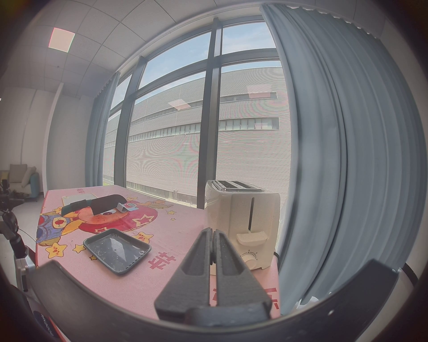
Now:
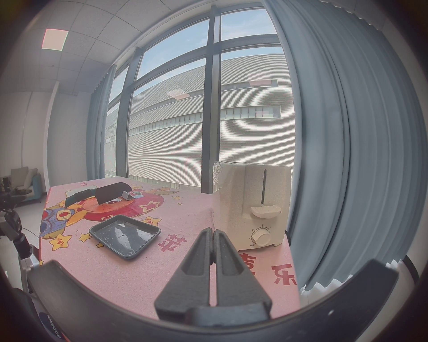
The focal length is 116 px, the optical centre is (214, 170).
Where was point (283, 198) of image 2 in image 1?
[271, 224]
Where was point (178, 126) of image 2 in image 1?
[177, 135]
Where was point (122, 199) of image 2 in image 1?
[117, 211]
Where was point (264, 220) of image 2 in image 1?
[250, 247]
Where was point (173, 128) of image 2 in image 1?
[173, 137]
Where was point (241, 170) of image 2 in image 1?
[227, 198]
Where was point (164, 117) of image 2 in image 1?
[163, 126]
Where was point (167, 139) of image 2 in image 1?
[166, 148]
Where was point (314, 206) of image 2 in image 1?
[310, 222]
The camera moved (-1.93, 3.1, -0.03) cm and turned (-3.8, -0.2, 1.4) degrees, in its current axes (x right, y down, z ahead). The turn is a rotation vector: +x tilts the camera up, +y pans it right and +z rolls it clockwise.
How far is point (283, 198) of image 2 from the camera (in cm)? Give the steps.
Same point in image 1: (271, 224)
Lens distortion: too large to triangulate
Depth ~ 18.3 cm
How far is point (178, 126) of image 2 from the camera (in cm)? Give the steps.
Same point in image 1: (177, 135)
Lens distortion: small
Without the rotation = (177, 135) rotated by (3.8, 0.2, -1.4) degrees = (176, 127)
Parallax in x = 176 - 178 = -2 px, too small to triangulate
Depth ~ 101.1 cm
